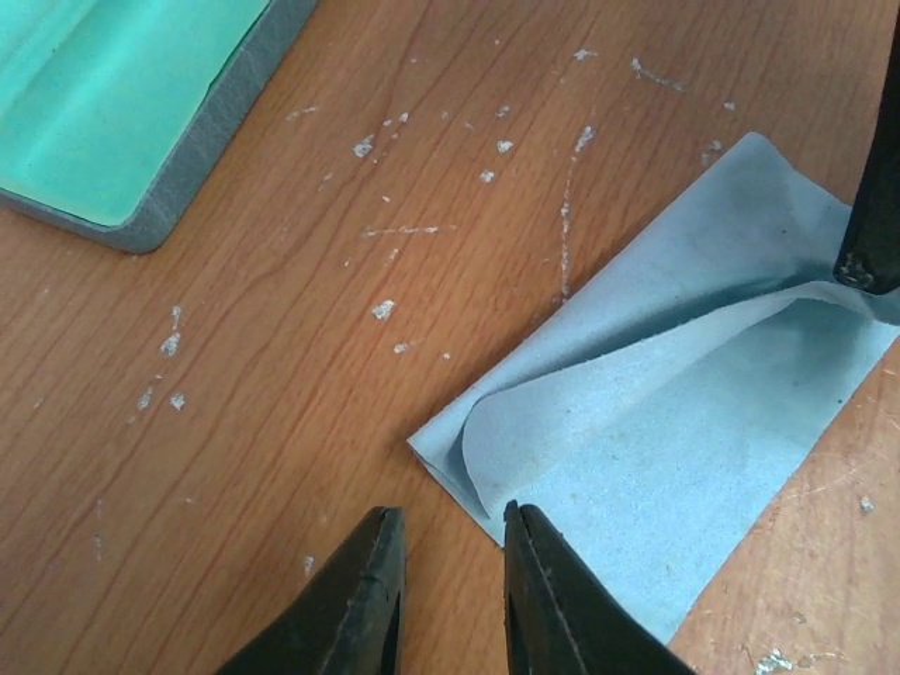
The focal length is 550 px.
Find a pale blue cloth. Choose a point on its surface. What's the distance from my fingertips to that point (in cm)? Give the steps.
Where the fingertips would meet: pixel (453, 540), depth: about 9.5 cm
Pale blue cloth: pixel (657, 411), depth: about 13.7 cm
Ahead = object depth - fingertip depth = 13.7 - 9.5 = 4.2 cm
Right of the fingertips: about 5.2 cm
Down from the fingertips: about -1.7 cm
Total distance = sqrt(ahead^2 + right^2 + down^2) = sqrt(4.2^2 + 5.2^2 + (-1.7)^2) = 6.9 cm
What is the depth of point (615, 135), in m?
0.168
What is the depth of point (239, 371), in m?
0.147
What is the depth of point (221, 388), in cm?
14.6
